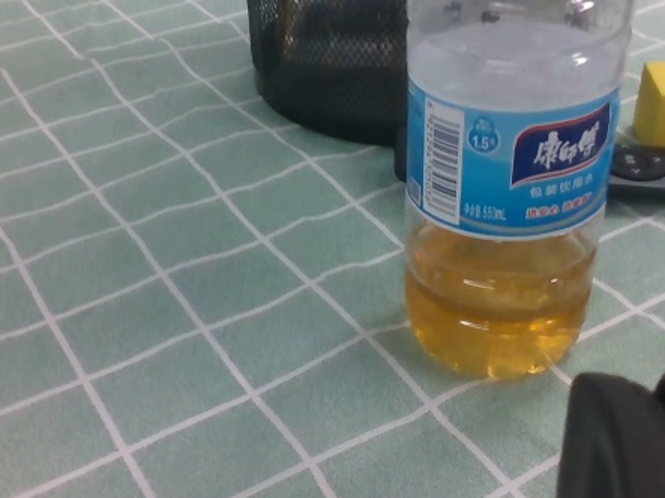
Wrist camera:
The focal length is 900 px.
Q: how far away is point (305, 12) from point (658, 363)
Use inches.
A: 9.3 inches
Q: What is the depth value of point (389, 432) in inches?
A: 11.9 inches
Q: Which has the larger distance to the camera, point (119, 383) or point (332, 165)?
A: point (332, 165)
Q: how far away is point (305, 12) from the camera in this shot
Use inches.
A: 17.7 inches
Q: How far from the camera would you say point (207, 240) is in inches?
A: 15.6 inches
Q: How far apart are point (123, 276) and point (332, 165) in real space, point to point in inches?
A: 4.8 inches
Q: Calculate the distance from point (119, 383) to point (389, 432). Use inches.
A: 3.9 inches
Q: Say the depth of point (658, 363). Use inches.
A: 12.8 inches
